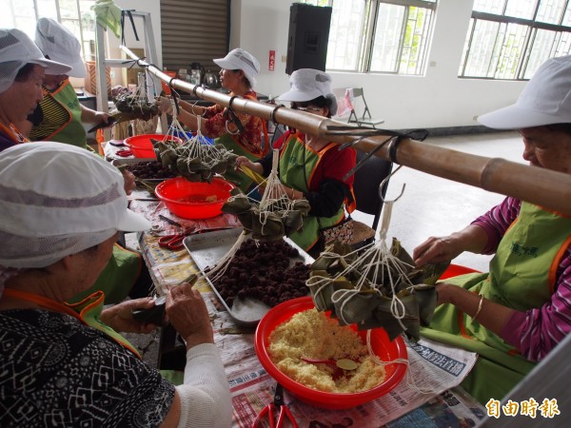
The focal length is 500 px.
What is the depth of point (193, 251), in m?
1.609
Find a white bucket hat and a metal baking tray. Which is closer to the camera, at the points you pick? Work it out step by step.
White bucket hat: at (60, 46), depth ≈ 231.2 cm
Metal baking tray: at (215, 252), depth ≈ 161.8 cm
Comparison: 161.8 < 231.2
Answer: metal baking tray
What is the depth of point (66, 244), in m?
0.918
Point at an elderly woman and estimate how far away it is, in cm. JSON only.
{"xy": [312, 164], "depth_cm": 192.9}
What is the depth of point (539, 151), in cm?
116.3
